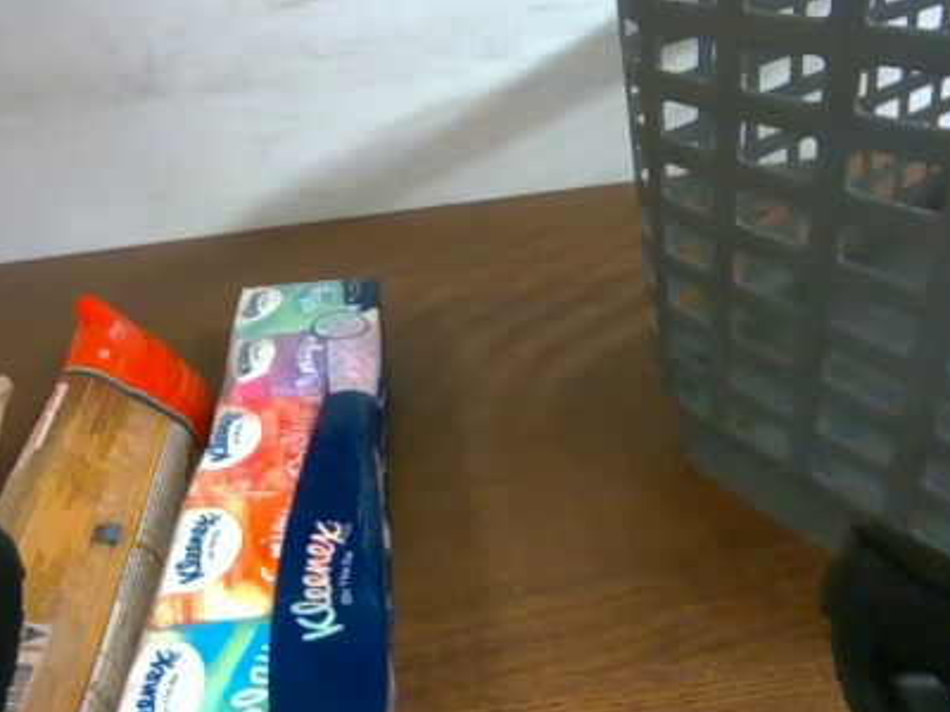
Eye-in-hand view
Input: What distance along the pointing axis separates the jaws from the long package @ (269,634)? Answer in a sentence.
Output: The fingertips would come level with the long package @ (269,634) after a forward move of 88 millimetres.
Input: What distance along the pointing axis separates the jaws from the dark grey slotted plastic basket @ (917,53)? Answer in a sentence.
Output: The fingertips would come level with the dark grey slotted plastic basket @ (917,53) after a forward move of 114 millimetres.
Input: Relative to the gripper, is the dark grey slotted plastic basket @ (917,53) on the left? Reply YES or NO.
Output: NO
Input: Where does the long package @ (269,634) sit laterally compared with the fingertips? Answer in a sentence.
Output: Measured left/right from the fingertips, the long package @ (269,634) sits 54 millimetres left.
